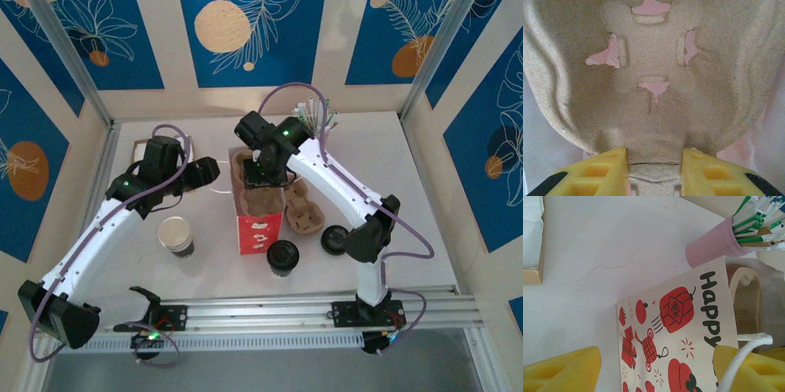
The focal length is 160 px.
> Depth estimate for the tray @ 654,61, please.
97 millimetres
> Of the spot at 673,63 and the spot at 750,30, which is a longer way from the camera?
the spot at 673,63
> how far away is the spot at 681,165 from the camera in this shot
89 millimetres
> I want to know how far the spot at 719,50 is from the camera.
82 millimetres
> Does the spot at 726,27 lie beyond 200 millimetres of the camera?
no
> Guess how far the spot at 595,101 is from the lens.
94 millimetres
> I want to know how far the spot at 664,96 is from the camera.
100 millimetres
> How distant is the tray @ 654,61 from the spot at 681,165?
62 millimetres
